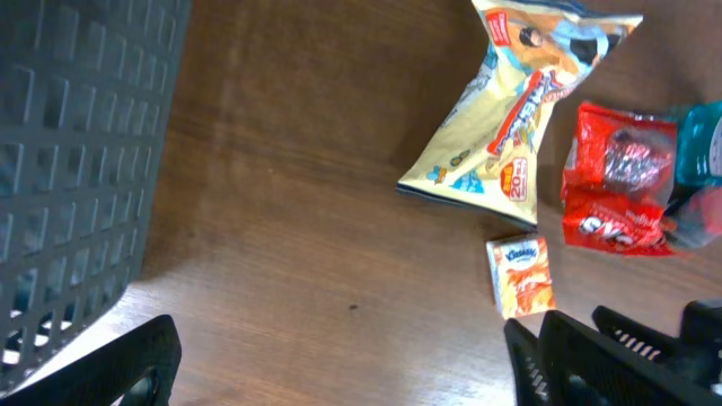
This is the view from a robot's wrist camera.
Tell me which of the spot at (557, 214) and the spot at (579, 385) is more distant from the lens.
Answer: The spot at (557, 214)
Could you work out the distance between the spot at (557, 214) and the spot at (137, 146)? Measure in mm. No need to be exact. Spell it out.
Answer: Three hundred ninety-one millimetres
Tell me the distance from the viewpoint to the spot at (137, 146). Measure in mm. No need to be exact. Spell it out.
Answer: Two hundred eighty-nine millimetres
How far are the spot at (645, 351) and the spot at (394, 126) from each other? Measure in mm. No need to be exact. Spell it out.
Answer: Two hundred sixty-six millimetres
